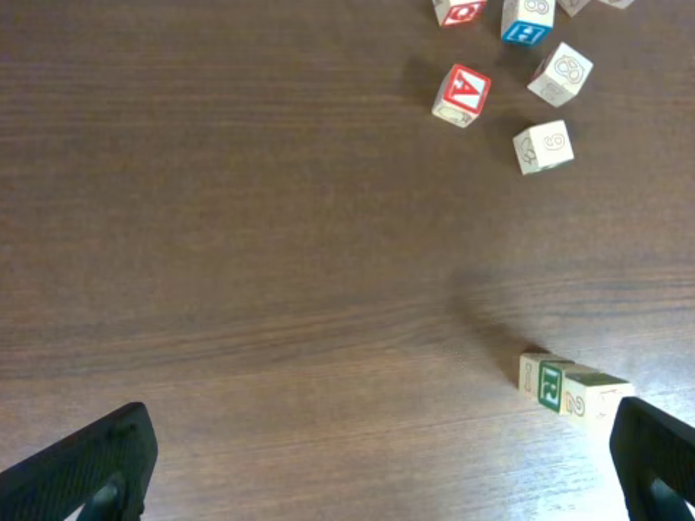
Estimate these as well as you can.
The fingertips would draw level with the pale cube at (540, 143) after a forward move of 279mm.
